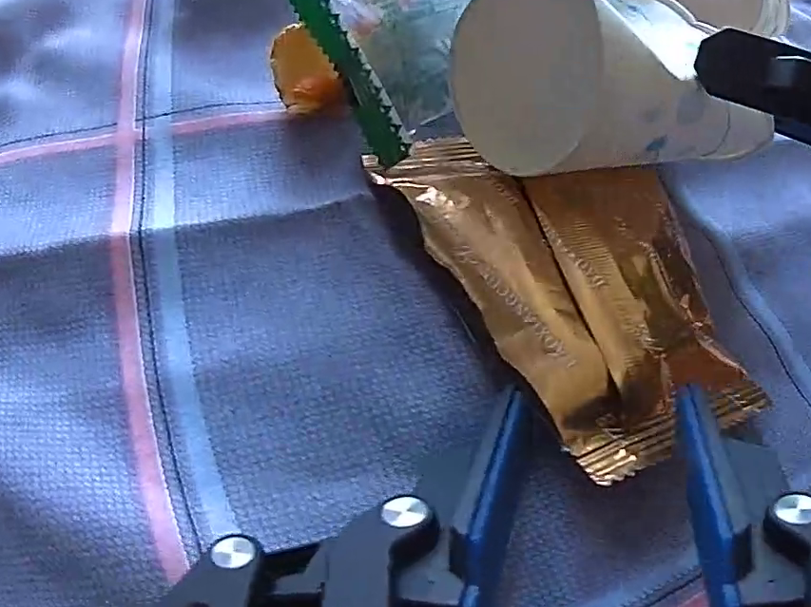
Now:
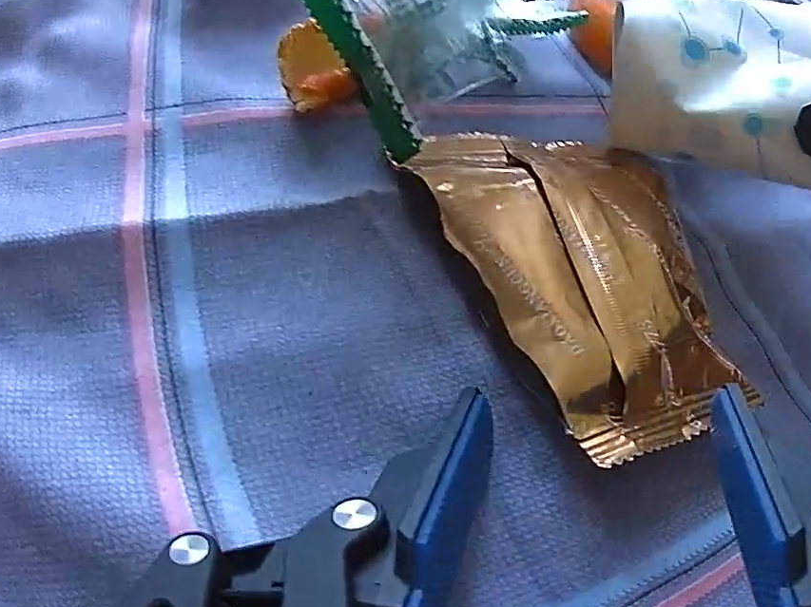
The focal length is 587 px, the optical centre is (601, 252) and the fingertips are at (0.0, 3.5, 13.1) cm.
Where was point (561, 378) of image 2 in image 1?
[553, 392]
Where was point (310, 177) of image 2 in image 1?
[297, 182]
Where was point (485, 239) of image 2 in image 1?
[468, 251]
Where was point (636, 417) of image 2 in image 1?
[636, 428]
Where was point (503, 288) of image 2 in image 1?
[488, 300]
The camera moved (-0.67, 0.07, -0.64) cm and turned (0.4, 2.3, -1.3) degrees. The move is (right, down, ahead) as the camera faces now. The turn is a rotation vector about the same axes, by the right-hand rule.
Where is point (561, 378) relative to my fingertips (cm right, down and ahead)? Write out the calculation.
Same point in image 1: (553, 392)
Lens distortion: small
Corrected for the turn = (553, 392) rotated by (-0.4, -2.3, 1.3) degrees = (526, 396)
Parallax in x = 526 - 561 = -35 px
Pixels from centre = 526 - 601 = -75 px
Depth = (focal length * move right - pixels from centre * move ahead) / parallax = (587 * (-0.67) - (-75) * (-0.64)) / (-35) = (-393.29 - 48) / (-35) = -441.29 / (-35) = 12.6 cm
Right of the camera = (x - centre x) * depth / focal length = (561 - 601) * 12.6 / 587 = -0.9 cm
Down from the camera = (y - centre y) * depth / focal length = (378 - 252) * 12.6 / 587 = 2.7 cm
From the fingertips = (right, down, depth) - fingertips = (-0.9, 2.7, 12.6) - (0.0, 3.5, 13.1) = (-0.9, -0.8, -0.5) cm
Between the fingers? yes
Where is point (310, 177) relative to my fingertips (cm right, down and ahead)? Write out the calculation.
Same point in image 1: (297, 182)
Lens distortion: too large to triangulate
Depth: about 14.1 cm
Right of the camera: about -7.7 cm
Down from the camera: about -2.0 cm
From the fingertips = (right, down, depth) - fingertips = (-7.7, -2.0, 14.1) - (0.0, 3.5, 13.1) = (-7.7, -5.5, 1.0) cm
Between the fingers? no
